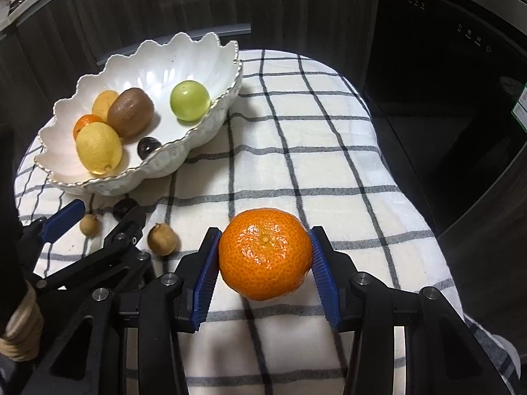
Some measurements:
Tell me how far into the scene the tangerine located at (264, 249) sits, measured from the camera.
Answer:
9.6 centimeters
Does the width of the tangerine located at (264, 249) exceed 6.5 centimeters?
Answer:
no
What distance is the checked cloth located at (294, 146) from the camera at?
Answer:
25.3 centimeters
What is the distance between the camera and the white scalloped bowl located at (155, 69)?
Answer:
33.9 centimeters
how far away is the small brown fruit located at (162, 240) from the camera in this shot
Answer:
17.4 centimeters
